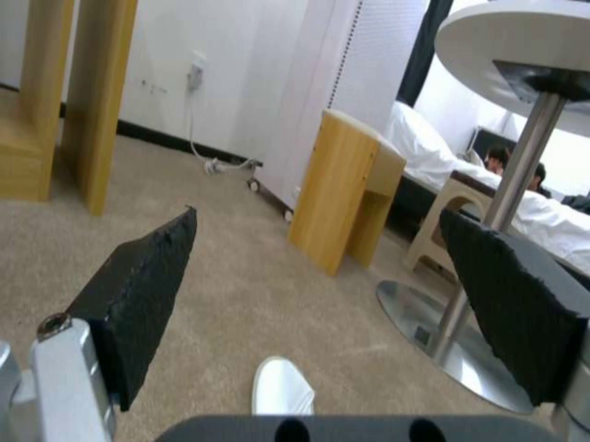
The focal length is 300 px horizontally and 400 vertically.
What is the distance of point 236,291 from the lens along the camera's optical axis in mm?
747

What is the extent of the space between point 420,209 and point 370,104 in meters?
1.089

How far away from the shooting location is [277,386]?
51.2cm

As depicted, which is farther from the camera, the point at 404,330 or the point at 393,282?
the point at 393,282

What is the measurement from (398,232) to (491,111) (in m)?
3.445

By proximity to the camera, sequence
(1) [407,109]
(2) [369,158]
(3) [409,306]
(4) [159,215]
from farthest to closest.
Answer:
(1) [407,109], (3) [409,306], (2) [369,158], (4) [159,215]

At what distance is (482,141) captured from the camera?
4496 mm

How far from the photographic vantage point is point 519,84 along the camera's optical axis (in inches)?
39.82

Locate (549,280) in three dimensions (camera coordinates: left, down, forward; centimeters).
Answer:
(-7.0, 1.2, 8.1)

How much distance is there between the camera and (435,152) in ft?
6.839

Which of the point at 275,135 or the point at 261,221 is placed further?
the point at 275,135

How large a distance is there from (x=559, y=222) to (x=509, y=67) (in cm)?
114.9

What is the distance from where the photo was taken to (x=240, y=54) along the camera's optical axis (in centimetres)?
162.2

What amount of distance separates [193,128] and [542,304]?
1668mm

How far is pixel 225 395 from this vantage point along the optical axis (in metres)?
0.492

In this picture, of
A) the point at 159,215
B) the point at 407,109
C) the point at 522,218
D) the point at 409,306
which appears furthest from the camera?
the point at 407,109

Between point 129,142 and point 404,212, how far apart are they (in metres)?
2.060

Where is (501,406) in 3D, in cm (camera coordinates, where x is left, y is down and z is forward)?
(-58.2, 38.9, 83.4)

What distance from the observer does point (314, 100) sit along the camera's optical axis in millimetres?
1289

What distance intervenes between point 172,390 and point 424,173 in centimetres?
209.0

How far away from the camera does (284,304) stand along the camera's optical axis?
0.793m

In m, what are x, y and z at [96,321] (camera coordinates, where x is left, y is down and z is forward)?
(0.043, 0.016, 0.064)
